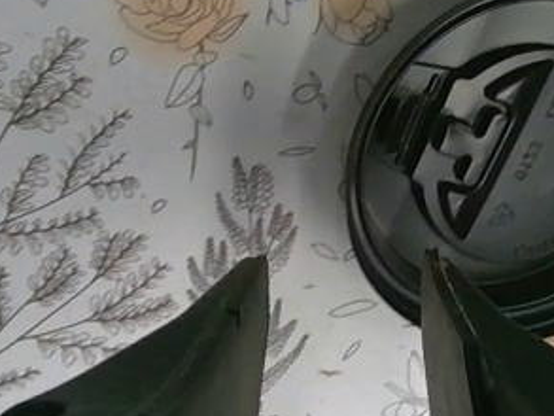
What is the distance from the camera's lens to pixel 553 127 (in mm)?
180

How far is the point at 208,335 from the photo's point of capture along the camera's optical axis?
0.102 m

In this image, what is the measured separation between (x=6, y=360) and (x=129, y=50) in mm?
88

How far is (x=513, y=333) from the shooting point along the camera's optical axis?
10.0 cm

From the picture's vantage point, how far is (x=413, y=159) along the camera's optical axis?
0.592 ft

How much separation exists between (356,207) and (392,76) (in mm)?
32

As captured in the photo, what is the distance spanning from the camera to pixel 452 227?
18.9 cm

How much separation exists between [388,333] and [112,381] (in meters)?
0.129

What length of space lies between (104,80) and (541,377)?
120mm

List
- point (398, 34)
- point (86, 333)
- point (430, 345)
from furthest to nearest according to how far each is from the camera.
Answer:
point (86, 333) > point (398, 34) > point (430, 345)

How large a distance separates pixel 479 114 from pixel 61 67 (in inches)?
3.84

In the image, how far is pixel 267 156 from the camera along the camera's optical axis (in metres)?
0.181

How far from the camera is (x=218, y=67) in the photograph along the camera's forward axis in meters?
0.171

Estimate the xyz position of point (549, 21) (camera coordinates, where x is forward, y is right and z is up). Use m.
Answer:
(0.168, 0.064, 0.044)

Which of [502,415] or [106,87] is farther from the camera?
[106,87]

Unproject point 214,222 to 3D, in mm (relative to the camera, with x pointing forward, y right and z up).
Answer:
(187, -15, -3)

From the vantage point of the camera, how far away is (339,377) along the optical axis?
0.210 m

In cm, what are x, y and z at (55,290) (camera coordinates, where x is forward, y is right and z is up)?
(19.2, -5.5, -2.0)

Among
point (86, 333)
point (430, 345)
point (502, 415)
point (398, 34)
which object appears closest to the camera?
point (502, 415)

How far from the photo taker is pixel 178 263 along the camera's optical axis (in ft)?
0.627

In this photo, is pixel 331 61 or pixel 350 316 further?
pixel 350 316

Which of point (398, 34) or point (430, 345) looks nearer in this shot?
point (430, 345)

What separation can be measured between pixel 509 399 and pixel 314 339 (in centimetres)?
12.9
